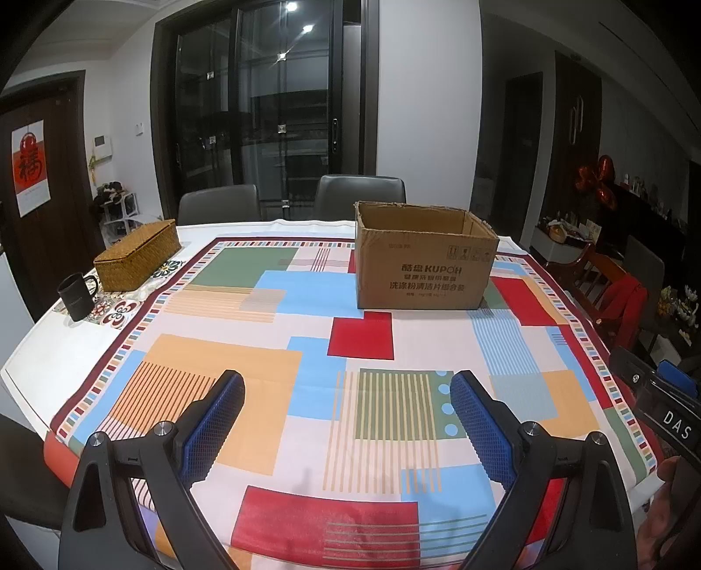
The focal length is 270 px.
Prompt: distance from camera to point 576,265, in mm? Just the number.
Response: 728

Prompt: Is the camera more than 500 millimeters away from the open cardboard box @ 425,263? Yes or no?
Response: No.

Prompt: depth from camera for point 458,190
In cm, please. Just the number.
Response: 140.4

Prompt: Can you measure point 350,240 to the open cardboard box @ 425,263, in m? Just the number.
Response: 0.346

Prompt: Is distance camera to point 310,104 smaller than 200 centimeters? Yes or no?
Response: Yes.

